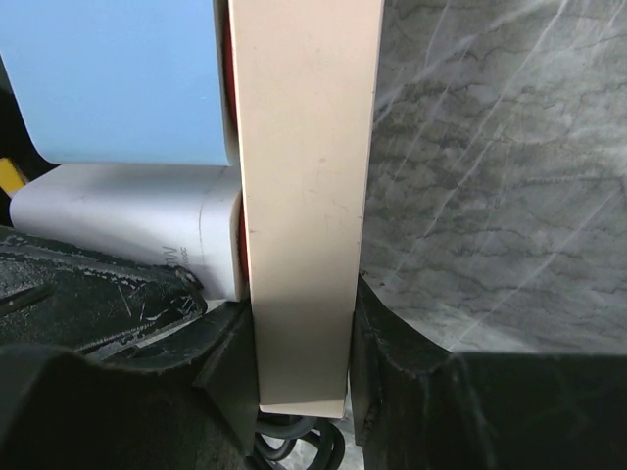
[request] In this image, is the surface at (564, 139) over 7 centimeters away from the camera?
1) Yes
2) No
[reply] 1
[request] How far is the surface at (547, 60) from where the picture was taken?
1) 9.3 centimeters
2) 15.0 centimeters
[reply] 1
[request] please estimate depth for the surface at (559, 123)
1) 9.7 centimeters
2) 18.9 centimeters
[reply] 1
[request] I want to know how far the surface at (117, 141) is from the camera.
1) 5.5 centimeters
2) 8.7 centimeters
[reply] 2
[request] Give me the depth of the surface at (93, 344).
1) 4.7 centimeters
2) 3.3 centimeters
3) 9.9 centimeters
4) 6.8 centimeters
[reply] 3
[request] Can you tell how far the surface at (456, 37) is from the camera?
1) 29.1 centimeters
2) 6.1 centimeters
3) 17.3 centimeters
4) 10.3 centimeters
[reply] 4
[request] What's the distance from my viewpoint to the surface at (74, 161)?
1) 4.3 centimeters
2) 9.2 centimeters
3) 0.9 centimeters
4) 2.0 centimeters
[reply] 2
